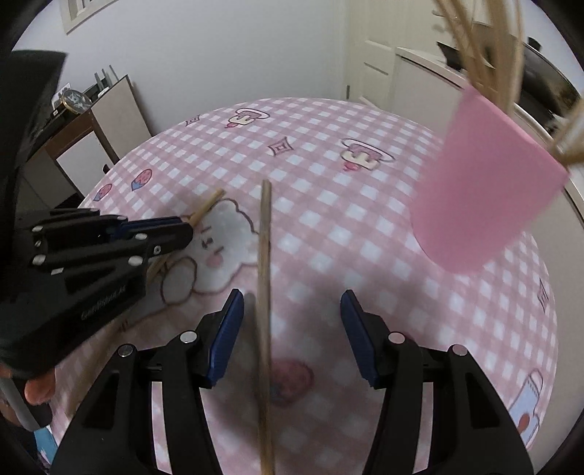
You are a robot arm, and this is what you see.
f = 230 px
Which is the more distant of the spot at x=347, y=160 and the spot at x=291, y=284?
spot at x=347, y=160
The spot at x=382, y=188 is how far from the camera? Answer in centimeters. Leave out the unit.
16.9
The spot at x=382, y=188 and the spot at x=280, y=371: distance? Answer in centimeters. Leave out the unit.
15.1
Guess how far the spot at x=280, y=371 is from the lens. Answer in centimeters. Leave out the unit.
10.5
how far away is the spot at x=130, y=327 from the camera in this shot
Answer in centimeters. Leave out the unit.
11.8
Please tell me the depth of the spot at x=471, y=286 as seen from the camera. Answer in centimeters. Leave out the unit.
12.0
